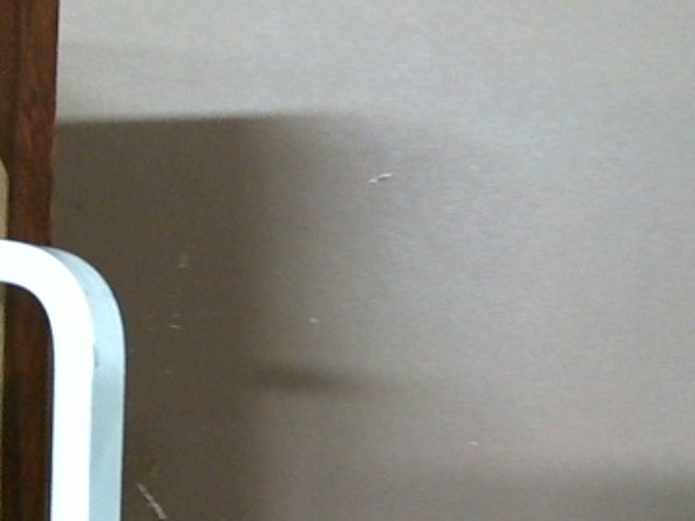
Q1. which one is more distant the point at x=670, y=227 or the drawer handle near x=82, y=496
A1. the point at x=670, y=227

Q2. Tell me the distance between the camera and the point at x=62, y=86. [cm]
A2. 30.0 cm

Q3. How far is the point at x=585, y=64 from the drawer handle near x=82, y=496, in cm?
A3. 20.6 cm

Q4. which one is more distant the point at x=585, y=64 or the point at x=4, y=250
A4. the point at x=585, y=64

